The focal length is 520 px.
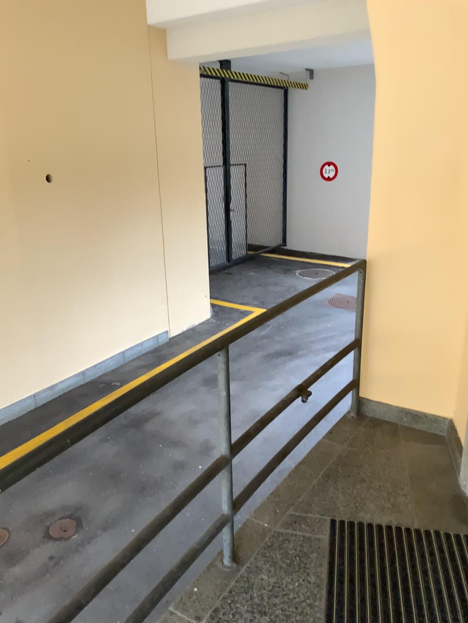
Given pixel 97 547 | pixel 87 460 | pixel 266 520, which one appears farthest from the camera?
pixel 87 460

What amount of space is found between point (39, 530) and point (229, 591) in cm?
210

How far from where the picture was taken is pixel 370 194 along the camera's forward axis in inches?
107

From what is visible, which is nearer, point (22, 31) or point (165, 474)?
point (165, 474)

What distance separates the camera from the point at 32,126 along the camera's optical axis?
4.65 metres

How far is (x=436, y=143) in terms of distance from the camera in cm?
250

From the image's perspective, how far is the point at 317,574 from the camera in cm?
192

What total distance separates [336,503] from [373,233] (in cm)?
140

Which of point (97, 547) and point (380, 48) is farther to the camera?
point (97, 547)

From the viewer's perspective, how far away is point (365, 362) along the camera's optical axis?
3.02 meters

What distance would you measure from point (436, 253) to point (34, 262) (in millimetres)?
3736

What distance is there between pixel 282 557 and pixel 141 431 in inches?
111

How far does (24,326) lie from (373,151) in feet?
12.1

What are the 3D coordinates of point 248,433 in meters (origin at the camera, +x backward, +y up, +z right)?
(-1.98, -0.49, 0.06)

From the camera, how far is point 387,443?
277 cm

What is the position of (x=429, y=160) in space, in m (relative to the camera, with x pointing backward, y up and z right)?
(-2.55, 0.71, 0.97)

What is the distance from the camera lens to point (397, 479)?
246 cm

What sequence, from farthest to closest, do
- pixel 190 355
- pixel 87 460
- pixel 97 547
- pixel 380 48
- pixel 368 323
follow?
pixel 87 460 → pixel 97 547 → pixel 368 323 → pixel 380 48 → pixel 190 355

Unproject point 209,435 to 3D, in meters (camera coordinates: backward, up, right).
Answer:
(-4.54, -1.15, -0.21)

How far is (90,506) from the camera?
144 inches

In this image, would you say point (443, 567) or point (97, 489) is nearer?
point (443, 567)

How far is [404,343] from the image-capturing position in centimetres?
286

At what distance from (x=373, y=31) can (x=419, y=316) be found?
4.82 ft
